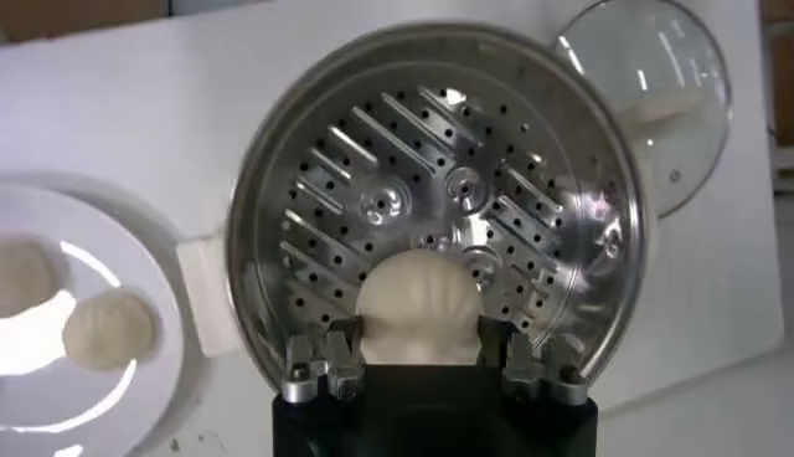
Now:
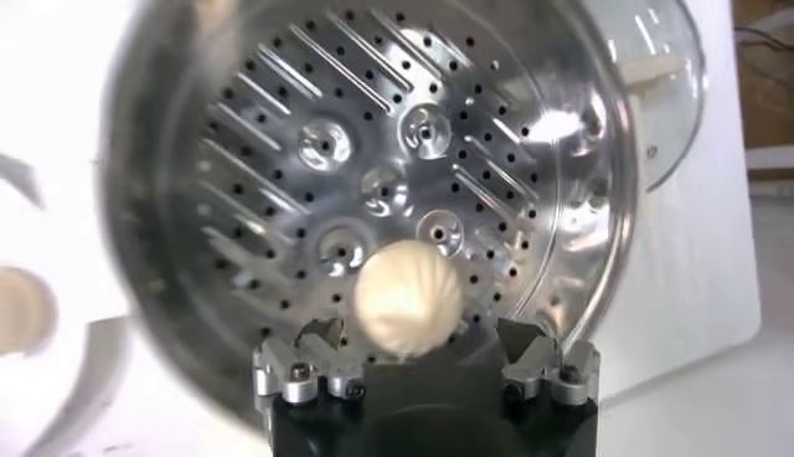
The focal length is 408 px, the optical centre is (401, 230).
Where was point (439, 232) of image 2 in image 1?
[476, 272]
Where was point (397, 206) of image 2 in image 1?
[440, 251]
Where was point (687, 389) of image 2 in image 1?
[706, 396]
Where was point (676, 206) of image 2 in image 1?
[700, 223]
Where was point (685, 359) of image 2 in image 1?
[706, 366]
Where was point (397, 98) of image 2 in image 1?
[441, 162]
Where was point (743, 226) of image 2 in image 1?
[769, 240]
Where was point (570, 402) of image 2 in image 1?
on the gripper
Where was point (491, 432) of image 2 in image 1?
on the gripper
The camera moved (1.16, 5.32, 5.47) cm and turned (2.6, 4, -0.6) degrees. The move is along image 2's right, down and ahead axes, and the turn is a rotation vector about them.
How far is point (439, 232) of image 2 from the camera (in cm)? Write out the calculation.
In image 1: (476, 272)
Lens distortion: small
Corrected for the turn = (476, 272) rotated by (-2.6, -4, 0.6) degrees = (447, 291)
Disparity in y = 291 - 232 = 59 px
Pixels from centre = 291 - 230 = 61 px
Depth = (focal length × move down - pixels from centre × move ahead) / disparity = (408 × 5.32 - 61 × 5.47) / 59 = (2170.56 - 333.67) / 59 = 1836.89 / 59 = 31.1 cm
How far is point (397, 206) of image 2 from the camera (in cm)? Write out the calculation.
In image 1: (440, 251)
Lens distortion: small
Corrected for the turn = (440, 251) rotated by (-2.6, -4, 0.6) degrees = (411, 270)
Disparity in y = 270 - 206 = 64 px
Pixels from centre = 270 - 230 = 40 px
Depth = (focal length × move down - pixels from centre × move ahead) / disparity = (408 × 5.32 - 40 × 5.47) / 64 = (2170.56 - 218.8) / 64 = 1951.76 / 64 = 30.5 cm
